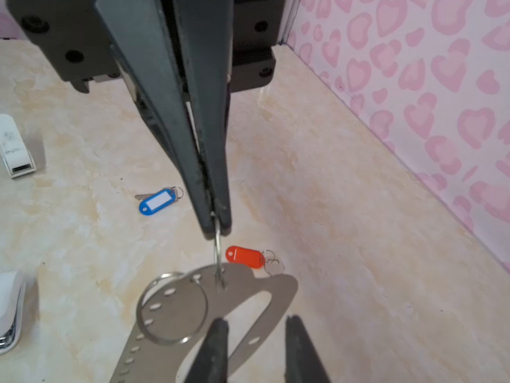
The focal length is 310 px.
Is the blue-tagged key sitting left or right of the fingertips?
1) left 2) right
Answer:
1) left
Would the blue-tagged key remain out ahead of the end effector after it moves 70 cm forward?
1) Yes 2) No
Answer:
2) No
